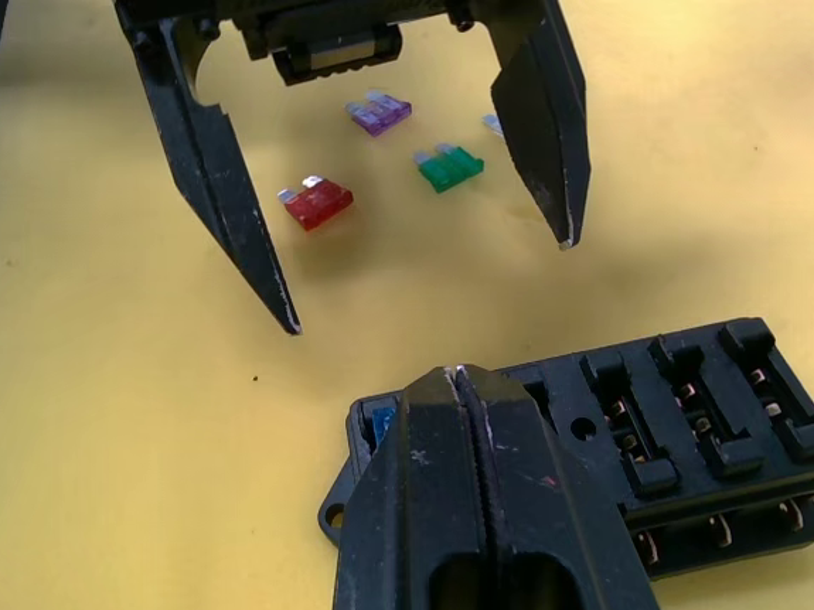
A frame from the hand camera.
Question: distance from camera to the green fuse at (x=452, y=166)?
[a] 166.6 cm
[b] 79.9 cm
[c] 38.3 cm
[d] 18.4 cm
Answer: d

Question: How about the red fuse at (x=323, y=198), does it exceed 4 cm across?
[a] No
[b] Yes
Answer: a

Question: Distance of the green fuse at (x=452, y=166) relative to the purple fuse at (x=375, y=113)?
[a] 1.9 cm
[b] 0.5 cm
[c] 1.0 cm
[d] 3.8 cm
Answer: d

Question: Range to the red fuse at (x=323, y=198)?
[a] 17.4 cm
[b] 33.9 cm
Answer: a

